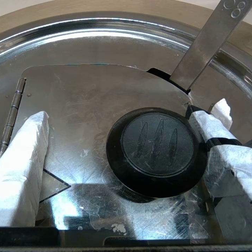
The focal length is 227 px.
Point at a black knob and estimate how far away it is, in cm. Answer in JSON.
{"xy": [157, 147], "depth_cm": 9.3}
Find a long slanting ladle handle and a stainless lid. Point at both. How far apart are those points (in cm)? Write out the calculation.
Long slanting ladle handle: pixel (207, 38), depth ≈ 12.0 cm
Stainless lid: pixel (92, 91), depth ≈ 13.4 cm
Offset in the image plane ≈ 6.7 cm
Depth offset = 13.4 - 12.0 = 1.4 cm
Total distance = √(offset in the image plane² + depth offset²) = √(6.7² + 1.4²) = 6.8 cm
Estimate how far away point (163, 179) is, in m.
0.09
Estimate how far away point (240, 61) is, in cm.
13.8
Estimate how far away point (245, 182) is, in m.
0.07
